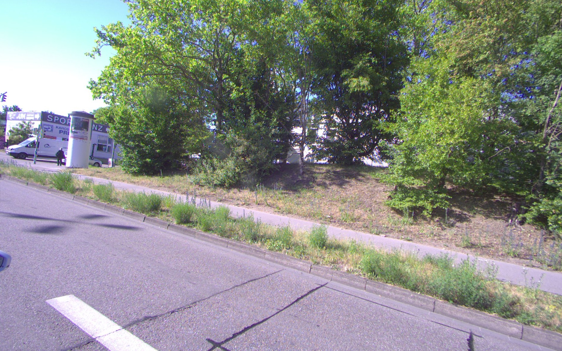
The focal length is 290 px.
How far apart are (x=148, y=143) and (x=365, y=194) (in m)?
12.4

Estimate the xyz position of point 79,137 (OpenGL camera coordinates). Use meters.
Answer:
(-14.66, 3.19, -20.85)

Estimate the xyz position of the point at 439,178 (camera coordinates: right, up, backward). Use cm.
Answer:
(509, 16, -933)

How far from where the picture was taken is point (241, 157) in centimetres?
1396

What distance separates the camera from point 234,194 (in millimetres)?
13119

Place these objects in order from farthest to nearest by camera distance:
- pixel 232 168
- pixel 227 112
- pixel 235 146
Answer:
pixel 227 112 > pixel 235 146 > pixel 232 168

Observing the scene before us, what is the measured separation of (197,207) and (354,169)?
859cm

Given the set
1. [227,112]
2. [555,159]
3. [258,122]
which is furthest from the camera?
[258,122]

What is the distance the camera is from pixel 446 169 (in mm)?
10427

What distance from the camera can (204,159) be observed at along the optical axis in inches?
624

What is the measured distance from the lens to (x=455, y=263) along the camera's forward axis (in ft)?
19.6

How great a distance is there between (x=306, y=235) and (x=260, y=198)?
18.0 feet

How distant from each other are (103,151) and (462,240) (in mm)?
59957

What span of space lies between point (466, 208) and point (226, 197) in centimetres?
903

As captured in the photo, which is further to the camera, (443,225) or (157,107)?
(157,107)

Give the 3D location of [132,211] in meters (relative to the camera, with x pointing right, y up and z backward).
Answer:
(-4.36, -0.78, -8.38)

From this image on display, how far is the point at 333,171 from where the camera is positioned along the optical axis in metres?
14.6

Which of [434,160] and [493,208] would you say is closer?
[434,160]

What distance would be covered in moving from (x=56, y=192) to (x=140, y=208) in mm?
4971

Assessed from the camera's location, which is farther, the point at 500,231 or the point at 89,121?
the point at 89,121

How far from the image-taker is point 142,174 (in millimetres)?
17287

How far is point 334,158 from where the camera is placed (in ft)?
57.8

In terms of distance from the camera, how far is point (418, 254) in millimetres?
5858
